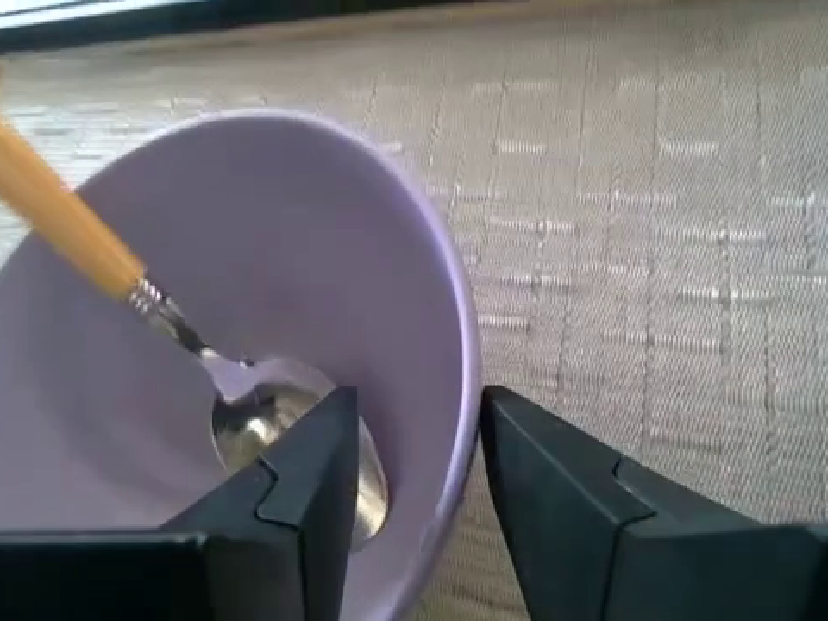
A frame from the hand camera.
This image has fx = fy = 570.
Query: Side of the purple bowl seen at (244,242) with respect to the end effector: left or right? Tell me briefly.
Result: Left for the purple bowl seen at (244,242).
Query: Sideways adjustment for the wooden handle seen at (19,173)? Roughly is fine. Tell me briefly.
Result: Should be 4 inches to the left.
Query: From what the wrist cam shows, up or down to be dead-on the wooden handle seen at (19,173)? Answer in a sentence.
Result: Go up to aim at the wooden handle seen at (19,173).
